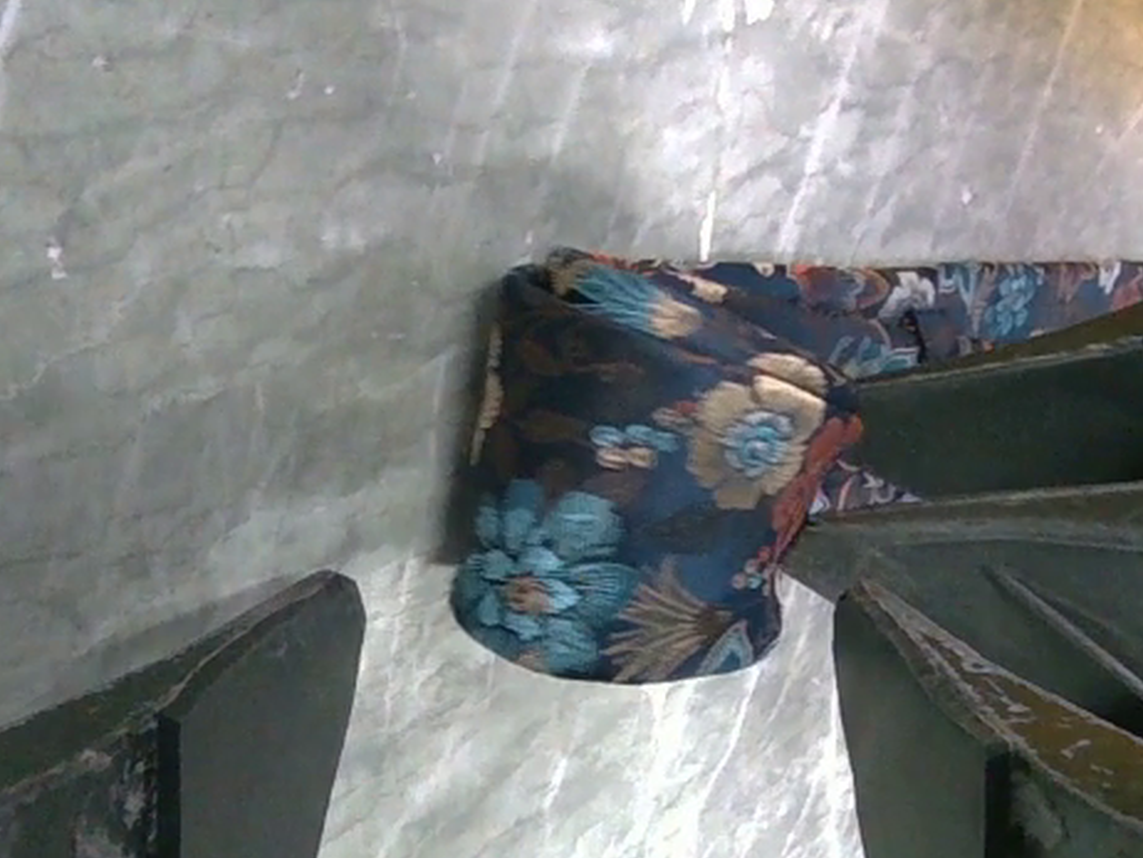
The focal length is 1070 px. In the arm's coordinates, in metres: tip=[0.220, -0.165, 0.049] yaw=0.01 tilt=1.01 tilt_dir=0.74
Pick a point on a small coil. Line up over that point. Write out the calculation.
Small coil: at (639, 503)
Spot straight below the gripper: (519, 568)
Offset right in the picture: about 0.012 m
Offset up in the picture: about 0.010 m
Picture right, in the arm's axes = (cos(yaw), sin(yaw)) = (cos(0.01), sin(0.01)) = (1.000, 0.010)
Picture up, in the arm's axes = (-sin(yaw), cos(yaw)) = (-0.010, 1.000)
Move = offset right * picture right + offset up * picture up = 0.012 * (1.000, 0.010) + 0.010 * (-0.010, 1.000) = (0.012, 0.010) m
Goal = tip + move = (0.220, -0.165) + (0.012, 0.010) = (0.232, -0.155) m
Length of the move = sqrt(0.012^2 + 0.010^2) = 0.016 m
Lined up before moving (within 0.02 m)? 0.016 < 0.02, so yes
